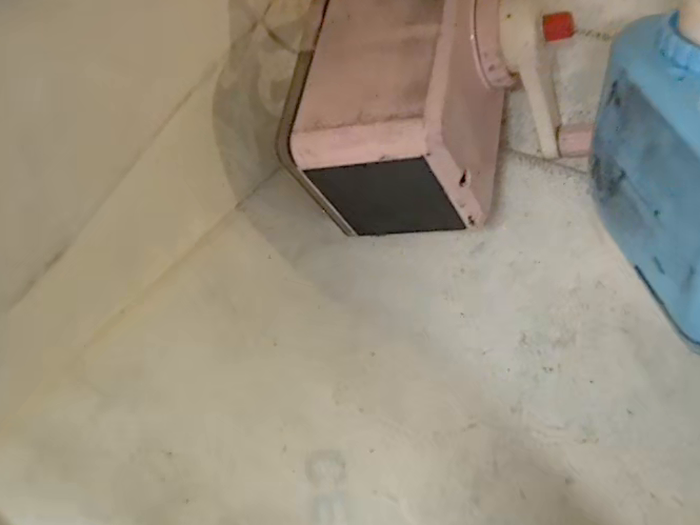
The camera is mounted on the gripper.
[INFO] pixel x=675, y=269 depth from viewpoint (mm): 172
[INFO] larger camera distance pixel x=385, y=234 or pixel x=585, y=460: pixel x=385, y=234
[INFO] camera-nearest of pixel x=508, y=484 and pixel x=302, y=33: pixel x=508, y=484
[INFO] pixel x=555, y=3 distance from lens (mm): 233
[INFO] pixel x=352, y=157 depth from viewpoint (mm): 208
